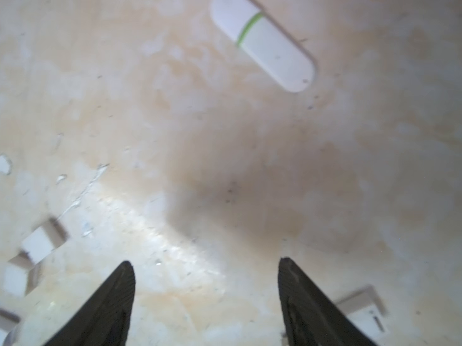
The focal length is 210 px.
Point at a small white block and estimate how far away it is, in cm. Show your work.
Pixel: (45, 239)
Opposite edges: (33, 232), (50, 253)
Apparent size = sqrt((50 - 33)^2 + (253 - 232)^2) = 27 px
True size: about 1.5 cm
Depth = focal length * true size / apparent size = 210 * 1.5 / 27 = 11.7 cm
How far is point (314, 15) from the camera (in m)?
0.105
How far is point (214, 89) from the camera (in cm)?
11.3
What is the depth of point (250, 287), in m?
0.122
